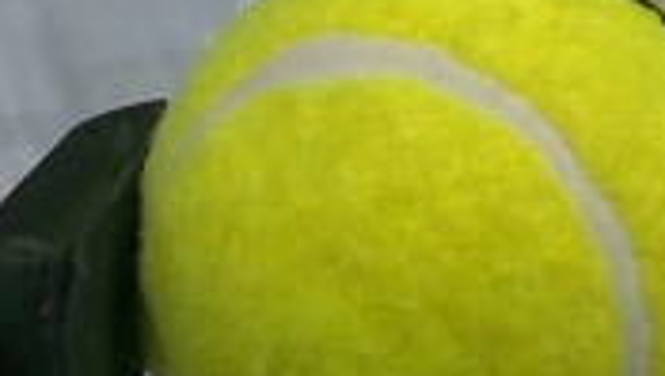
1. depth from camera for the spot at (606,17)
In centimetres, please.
The spot at (606,17) has a depth from the camera of 7.0 cm.
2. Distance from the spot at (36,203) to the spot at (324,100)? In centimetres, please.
The spot at (324,100) and the spot at (36,203) sit about 3.0 cm from each other.
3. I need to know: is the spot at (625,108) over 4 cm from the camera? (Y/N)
Y
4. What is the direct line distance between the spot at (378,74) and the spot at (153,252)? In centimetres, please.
Measured in 3D, the distance from the spot at (378,74) to the spot at (153,252) is 2.8 cm.
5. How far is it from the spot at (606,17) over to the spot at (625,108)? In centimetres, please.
The actual distance between the spot at (606,17) and the spot at (625,108) is close to 0.9 cm.
